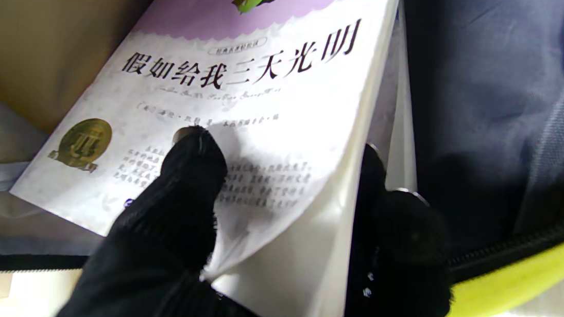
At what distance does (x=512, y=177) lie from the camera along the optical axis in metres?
0.14

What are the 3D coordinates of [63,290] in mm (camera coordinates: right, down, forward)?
(-324, 197, 379)

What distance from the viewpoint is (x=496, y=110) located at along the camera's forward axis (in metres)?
0.14

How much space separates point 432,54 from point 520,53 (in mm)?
35

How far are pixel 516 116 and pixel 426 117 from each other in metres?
0.04

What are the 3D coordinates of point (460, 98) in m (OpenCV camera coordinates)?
(0.088, -0.030, 0.150)

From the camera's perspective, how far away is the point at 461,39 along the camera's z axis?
5.97 inches

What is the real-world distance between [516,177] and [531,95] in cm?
3.6

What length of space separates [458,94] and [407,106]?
0.02m

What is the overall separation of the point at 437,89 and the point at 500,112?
0.03m

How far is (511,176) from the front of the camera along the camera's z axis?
0.14 metres

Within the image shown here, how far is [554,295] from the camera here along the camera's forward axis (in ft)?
0.41

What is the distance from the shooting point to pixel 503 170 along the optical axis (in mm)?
139

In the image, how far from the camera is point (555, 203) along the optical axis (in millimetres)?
124

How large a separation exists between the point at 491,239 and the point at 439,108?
67 millimetres

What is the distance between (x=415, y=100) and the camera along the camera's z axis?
0.528ft

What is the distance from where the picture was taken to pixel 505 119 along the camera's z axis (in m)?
0.14

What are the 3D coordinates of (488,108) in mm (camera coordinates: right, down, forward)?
(96, -23, 143)
